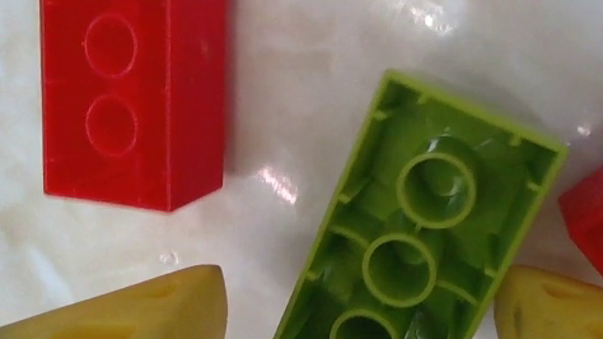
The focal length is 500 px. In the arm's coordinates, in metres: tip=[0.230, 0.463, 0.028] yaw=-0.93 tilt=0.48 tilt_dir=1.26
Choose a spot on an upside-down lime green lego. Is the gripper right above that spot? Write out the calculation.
Upside-down lime green lego: pixel (416, 250)
Going straight down, the gripper lands at: (362, 290)
Gap right in the image ≈ 0.010 m
Gap up in the image ≈ 0.009 m
Image right, in the arm's axes = (cos(yaw), sin(yaw)) = (cos(-0.93), sin(-0.93)) = (0.598, -0.802)
Image up, in the arm's axes = (-sin(yaw), cos(yaw)) = (0.802, 0.598)
Move = gap right × image right + gap up × image up = 0.010 × (0.598, -0.802) + 0.009 × (0.802, 0.598) = (0.013, -0.003) m
Goal = tip + move = (0.230, 0.463) + (0.013, -0.003) = (0.243, 0.460) m
Distance to move = √(0.013² + (-0.003)²) = 0.013 m
Lined up (within 0.02 m)? 0.013 < 0.02, so yes
